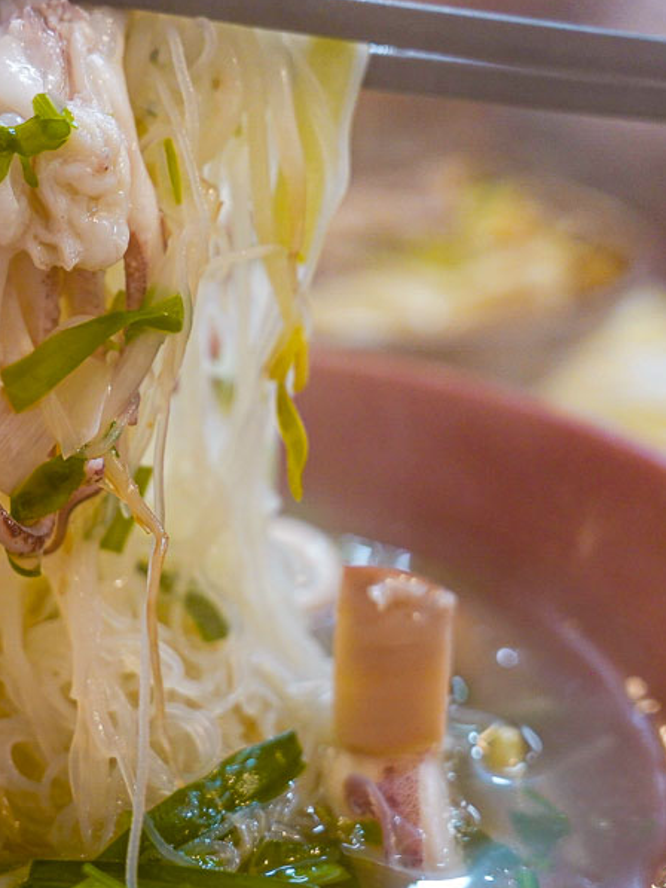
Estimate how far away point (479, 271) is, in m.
0.339
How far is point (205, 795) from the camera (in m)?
0.175
